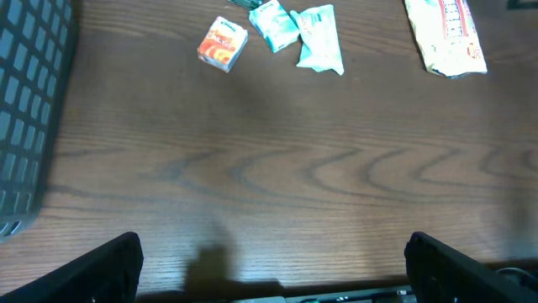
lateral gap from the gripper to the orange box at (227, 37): left: 7 centimeters
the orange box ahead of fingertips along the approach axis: 39 centimeters
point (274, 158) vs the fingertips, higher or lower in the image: higher
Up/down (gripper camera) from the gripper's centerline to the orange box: up
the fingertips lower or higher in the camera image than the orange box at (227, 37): lower
